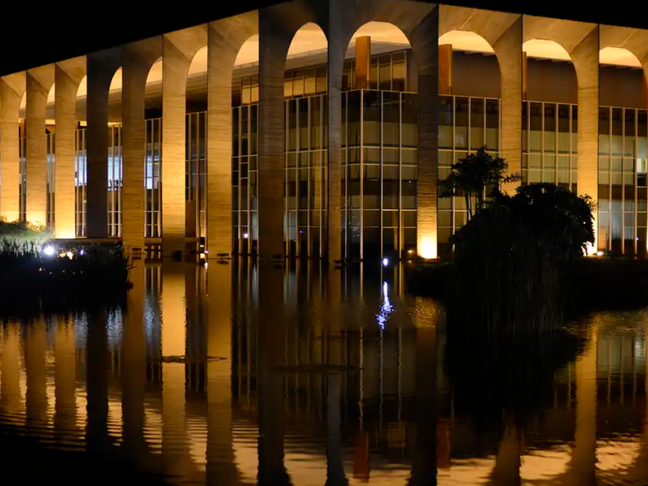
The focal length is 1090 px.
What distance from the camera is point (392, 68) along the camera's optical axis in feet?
143

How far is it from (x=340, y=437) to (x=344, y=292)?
1487cm

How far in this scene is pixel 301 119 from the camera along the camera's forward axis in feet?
147

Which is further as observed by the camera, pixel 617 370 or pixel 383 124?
pixel 383 124

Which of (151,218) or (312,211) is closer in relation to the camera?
(312,211)

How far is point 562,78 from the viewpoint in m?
47.5

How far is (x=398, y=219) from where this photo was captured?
138 ft

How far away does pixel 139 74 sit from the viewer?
42424 millimetres

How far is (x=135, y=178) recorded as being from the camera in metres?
42.6

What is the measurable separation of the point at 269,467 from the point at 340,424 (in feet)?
4.56

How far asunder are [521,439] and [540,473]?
90 cm

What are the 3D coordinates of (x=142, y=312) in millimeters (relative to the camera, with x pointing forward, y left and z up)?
(17203, 2851, -1092)

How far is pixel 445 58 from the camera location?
142ft

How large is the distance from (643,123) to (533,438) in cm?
4338

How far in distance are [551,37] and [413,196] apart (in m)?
8.10

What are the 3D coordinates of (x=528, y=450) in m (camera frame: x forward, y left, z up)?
(7.10, -1.34, -1.36)

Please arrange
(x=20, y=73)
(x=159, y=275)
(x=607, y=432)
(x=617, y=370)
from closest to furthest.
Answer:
(x=607, y=432) < (x=617, y=370) < (x=159, y=275) < (x=20, y=73)

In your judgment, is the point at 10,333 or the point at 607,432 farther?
the point at 10,333

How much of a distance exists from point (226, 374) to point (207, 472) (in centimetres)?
388

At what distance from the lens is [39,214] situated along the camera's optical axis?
51487 millimetres

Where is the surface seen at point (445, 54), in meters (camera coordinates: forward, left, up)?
(43.34, -4.84, 7.52)

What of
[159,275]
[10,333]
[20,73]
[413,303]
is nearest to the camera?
[10,333]

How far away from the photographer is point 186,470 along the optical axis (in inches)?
259
